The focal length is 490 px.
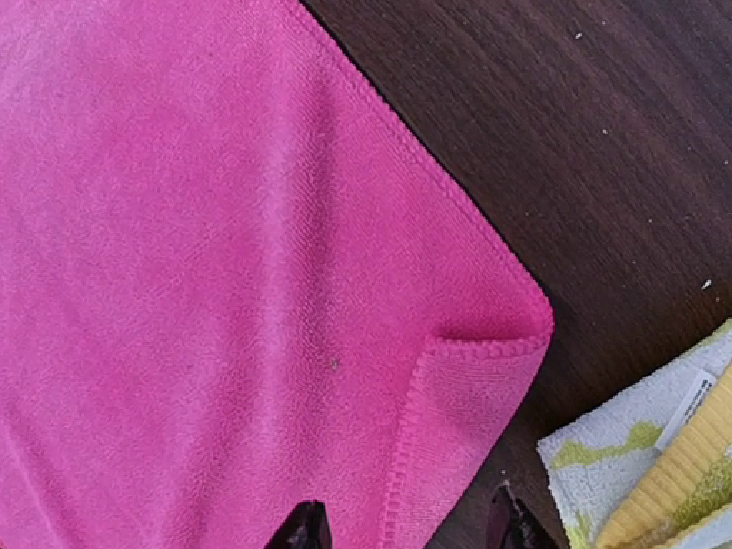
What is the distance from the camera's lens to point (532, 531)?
0.073m

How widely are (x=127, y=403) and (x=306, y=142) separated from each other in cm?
12.3

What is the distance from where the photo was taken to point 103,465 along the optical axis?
0.579 feet

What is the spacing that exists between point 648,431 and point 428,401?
0.243 feet

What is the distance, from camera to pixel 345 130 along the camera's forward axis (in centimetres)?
15.9

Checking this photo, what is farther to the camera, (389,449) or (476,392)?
(389,449)

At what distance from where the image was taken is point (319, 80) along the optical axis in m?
0.158

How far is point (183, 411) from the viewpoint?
17.2 cm

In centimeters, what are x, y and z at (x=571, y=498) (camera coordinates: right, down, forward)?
(6.2, 7.0, 13.0)

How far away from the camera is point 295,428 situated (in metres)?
0.168

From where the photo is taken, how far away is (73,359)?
174mm

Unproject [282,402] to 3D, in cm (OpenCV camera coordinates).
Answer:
(-3.0, 4.6, 16.8)

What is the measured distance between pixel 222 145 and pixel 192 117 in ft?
0.055

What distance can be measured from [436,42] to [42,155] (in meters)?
0.165

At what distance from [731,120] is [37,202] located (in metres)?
0.286

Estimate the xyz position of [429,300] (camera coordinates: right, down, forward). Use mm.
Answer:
(21, 9, 161)

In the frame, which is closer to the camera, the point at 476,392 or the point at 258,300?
the point at 476,392

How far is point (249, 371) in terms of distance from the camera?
0.552ft

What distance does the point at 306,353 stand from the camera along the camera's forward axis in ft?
0.544

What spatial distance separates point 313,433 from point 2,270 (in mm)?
154
